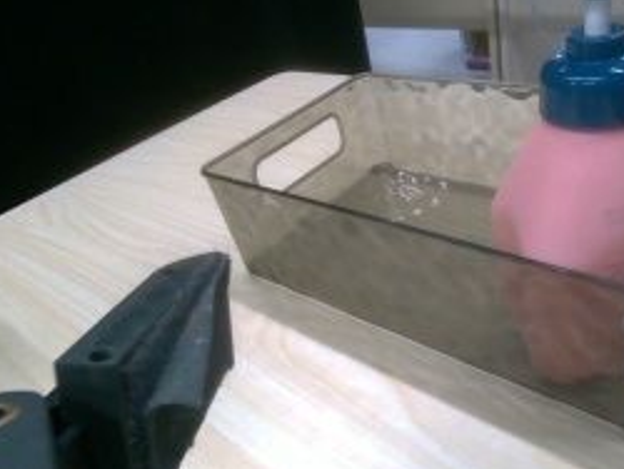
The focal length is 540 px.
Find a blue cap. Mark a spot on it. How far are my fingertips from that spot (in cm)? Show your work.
Where the fingertips would meet: at (423, 276), depth ≈ 11.2 cm
Blue cap: at (597, 78), depth ≈ 17.4 cm
Forward = object depth − fingertip depth = 17.4 − 11.2 = 6.2 cm
Right of the fingertips ≈ 6.1 cm
Down from the fingertips ≈ -6.0 cm
Total distance = √(forward² + right² + down²) = √(6.2² + 6.1² + (-6.0)²) = 10.6 cm
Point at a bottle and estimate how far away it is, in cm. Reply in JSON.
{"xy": [592, 203], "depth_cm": 18.4}
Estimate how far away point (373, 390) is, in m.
0.26
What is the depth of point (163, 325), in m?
0.07
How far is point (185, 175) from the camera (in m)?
0.50
